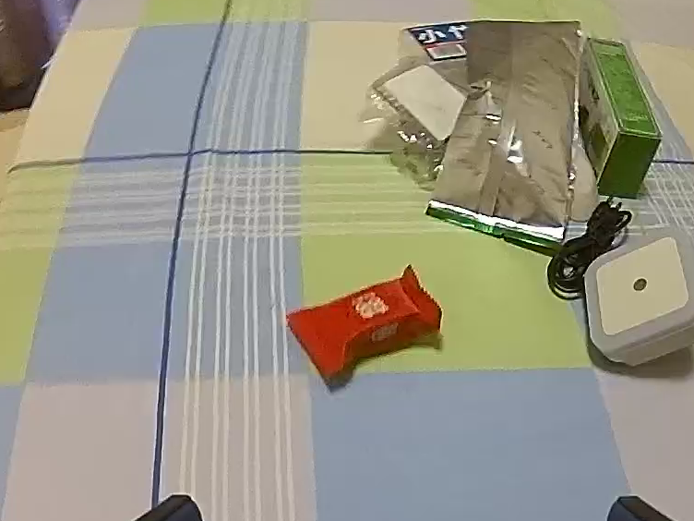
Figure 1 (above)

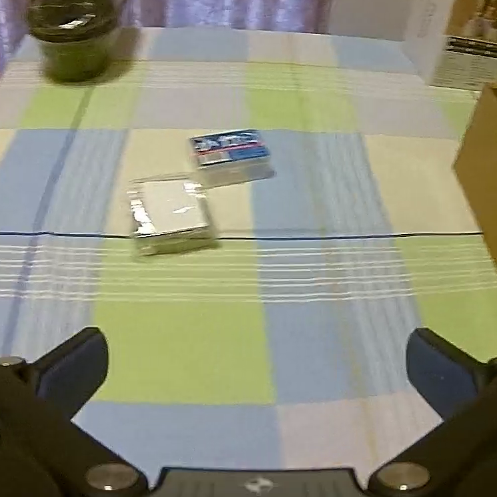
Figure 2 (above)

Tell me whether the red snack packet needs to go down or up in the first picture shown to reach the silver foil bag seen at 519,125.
up
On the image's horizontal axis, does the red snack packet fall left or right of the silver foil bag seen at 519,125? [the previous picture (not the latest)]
left
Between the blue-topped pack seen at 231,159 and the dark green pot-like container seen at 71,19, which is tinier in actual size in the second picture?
blue-topped pack
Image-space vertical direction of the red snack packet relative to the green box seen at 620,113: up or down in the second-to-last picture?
down
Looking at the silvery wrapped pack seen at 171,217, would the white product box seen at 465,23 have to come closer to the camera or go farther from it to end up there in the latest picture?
closer
